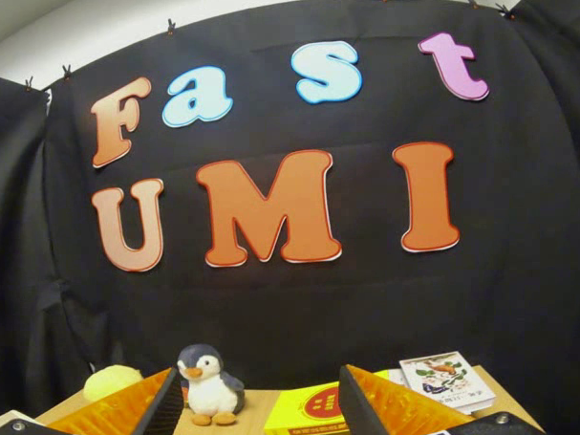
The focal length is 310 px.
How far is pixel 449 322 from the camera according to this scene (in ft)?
2.35

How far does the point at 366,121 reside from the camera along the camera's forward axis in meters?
0.79

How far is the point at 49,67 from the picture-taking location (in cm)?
113.1

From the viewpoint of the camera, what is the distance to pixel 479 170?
2.395 feet

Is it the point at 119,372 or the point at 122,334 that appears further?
the point at 122,334

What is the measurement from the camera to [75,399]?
558 millimetres

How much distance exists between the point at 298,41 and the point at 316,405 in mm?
1096

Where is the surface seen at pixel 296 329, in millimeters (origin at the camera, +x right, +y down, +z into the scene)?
(22, 338, 784)

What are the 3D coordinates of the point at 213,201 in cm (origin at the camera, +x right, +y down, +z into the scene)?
(-20.9, -5.4, 84.7)

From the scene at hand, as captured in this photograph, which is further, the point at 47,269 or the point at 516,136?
the point at 47,269

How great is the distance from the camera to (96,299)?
3.190ft

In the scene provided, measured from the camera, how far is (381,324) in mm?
745

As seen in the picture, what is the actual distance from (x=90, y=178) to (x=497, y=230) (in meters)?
1.31

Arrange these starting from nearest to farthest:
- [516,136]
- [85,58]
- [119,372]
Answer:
[119,372] → [516,136] → [85,58]

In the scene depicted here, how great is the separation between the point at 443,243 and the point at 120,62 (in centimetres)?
132.2

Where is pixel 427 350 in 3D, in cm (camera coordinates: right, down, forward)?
(38.0, 39.5, 71.4)

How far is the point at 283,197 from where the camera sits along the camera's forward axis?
811 millimetres

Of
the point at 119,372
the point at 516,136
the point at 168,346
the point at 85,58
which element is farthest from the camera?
the point at 85,58

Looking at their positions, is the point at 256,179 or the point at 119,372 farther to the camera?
the point at 256,179

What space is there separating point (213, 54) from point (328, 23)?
390 mm

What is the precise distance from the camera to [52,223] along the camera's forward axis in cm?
96.2

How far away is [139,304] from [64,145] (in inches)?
30.83

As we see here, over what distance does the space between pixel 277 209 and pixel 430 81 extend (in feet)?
2.02
